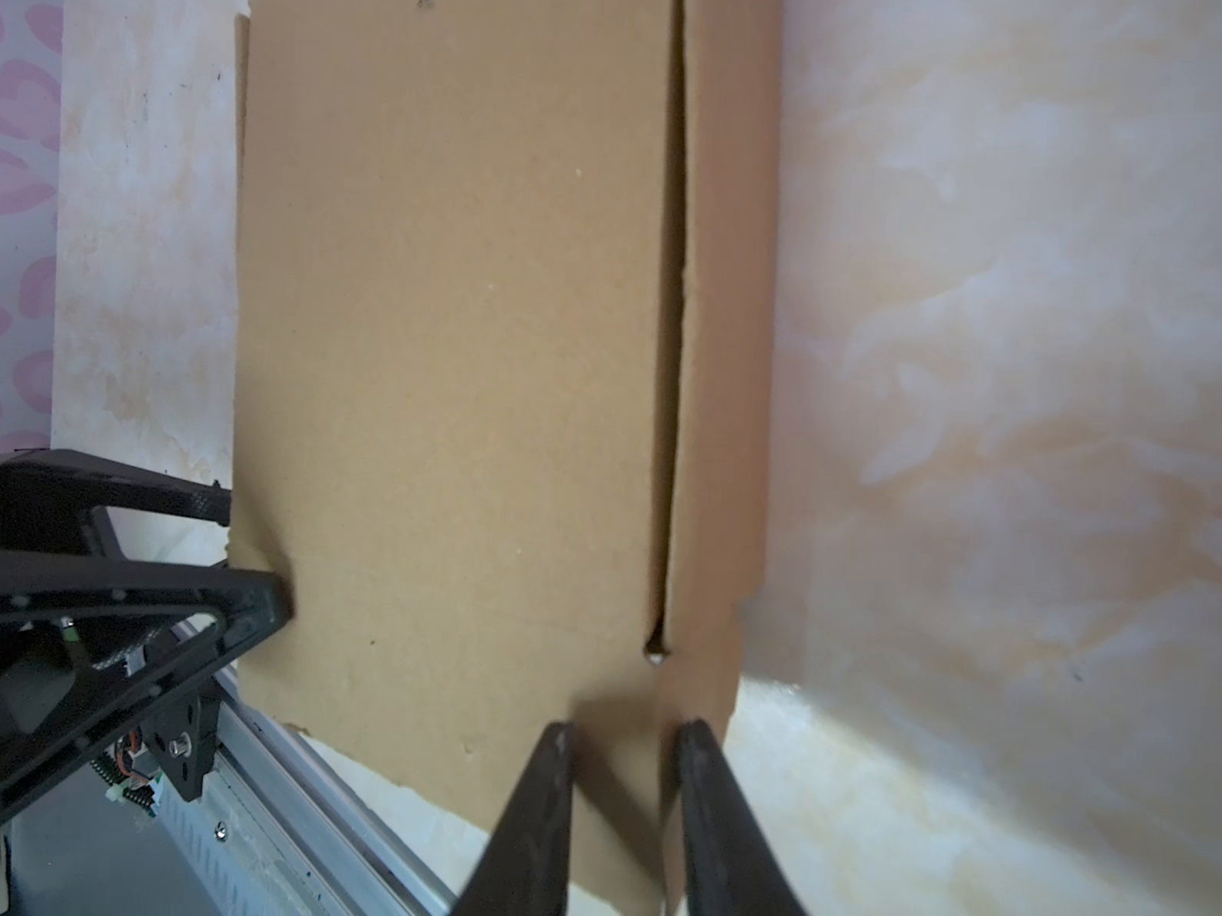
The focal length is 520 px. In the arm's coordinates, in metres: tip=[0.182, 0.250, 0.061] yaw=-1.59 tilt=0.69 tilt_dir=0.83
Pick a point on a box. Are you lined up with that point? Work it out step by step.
Box: pixel (512, 155)
Where the gripper would land if it went straight down: (619, 750)
Offset right in the picture: about -0.026 m
Offset up in the picture: about 0.108 m
Picture right, in the arm's axes = (cos(yaw), sin(yaw)) = (cos(-1.59), sin(-1.59)) = (-0.019, -1.000)
Picture up, in the arm's axes = (-sin(yaw), cos(yaw)) = (1.000, -0.019)
Move = offset right * picture right + offset up * picture up = -0.026 * (-0.019, -1.000) + 0.108 * (1.000, -0.019) = (0.108, 0.024) m
New position = tip + move = (0.182, 0.250) + (0.108, 0.024) = (0.290, 0.274) m
Distance to move = sqrt(0.108^2 + 0.024^2) = 0.111 m
Lined up (within 0.02 m)? 0.111 >= 0.02, so no
